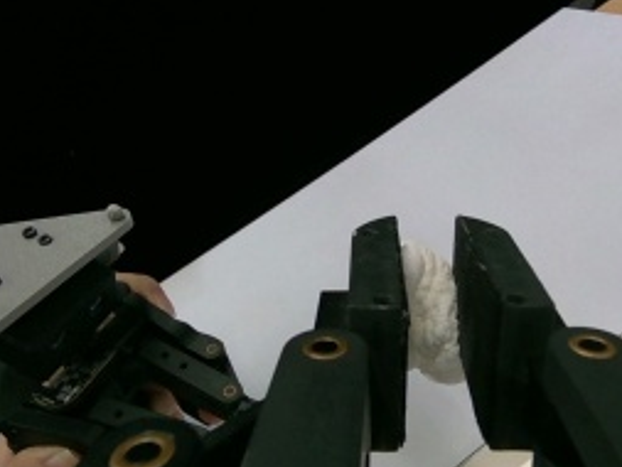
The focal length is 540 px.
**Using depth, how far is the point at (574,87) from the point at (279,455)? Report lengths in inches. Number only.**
16.6

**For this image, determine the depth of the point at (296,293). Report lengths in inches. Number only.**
15.5

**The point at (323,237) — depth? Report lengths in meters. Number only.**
0.429

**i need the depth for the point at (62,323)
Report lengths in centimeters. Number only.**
21.1

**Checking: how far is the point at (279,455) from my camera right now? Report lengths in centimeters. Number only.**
5.4

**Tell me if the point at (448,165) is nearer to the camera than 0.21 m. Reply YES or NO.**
NO.

